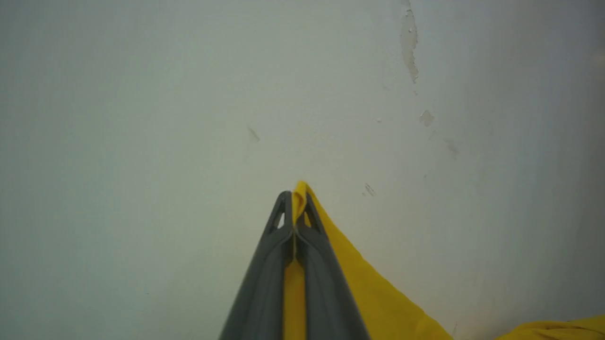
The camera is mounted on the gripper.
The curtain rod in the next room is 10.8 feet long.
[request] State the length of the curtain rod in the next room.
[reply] 10.8 feet
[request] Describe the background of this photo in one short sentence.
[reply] The background is a plain, pale wall with some scuffs and chipped paint.
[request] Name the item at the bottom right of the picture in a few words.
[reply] Yellow fabric
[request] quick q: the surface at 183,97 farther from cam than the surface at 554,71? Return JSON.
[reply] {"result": false}
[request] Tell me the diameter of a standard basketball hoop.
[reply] A standard basketball hoop is 18 inches (about 46 cm) in diameter.
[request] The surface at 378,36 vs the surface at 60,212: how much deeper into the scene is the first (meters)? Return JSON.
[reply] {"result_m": 0.054}
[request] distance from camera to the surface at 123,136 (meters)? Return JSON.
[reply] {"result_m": 0.175}
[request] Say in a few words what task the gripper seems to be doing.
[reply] Lifting or holding up a cloth
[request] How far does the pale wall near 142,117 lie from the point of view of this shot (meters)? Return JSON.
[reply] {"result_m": 0.177}
